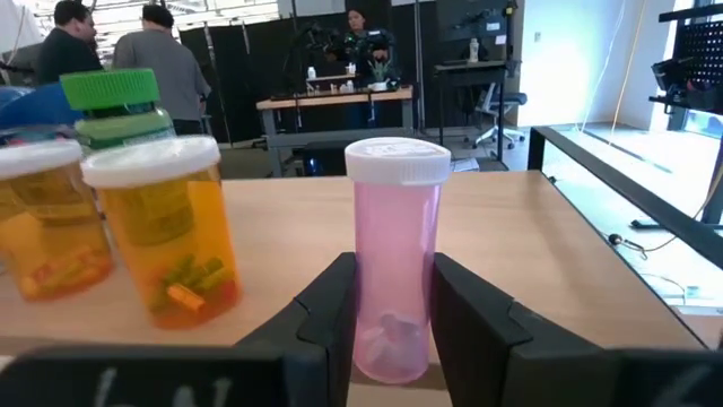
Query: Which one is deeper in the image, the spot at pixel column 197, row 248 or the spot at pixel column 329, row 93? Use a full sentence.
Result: As for the spot at pixel column 329, row 93 and the spot at pixel column 197, row 248, the farther away is the spot at pixel column 329, row 93.
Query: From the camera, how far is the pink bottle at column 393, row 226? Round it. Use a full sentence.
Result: The pink bottle at column 393, row 226 is at a depth of 0.1 m.
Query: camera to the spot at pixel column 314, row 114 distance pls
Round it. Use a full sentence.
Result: In camera coordinates, the spot at pixel column 314, row 114 has a depth of 3.0 m.
